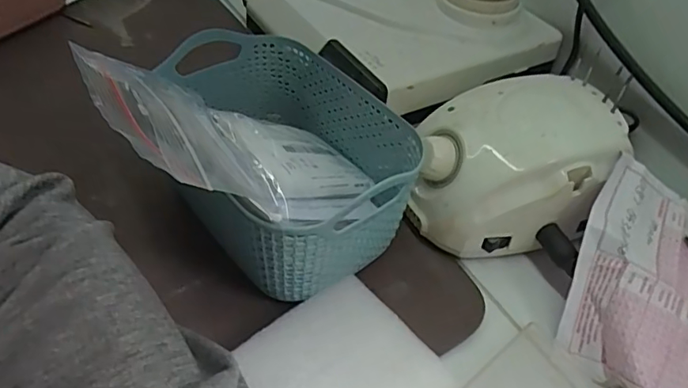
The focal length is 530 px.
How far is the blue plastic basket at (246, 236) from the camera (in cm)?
33.5
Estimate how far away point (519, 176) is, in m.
0.326
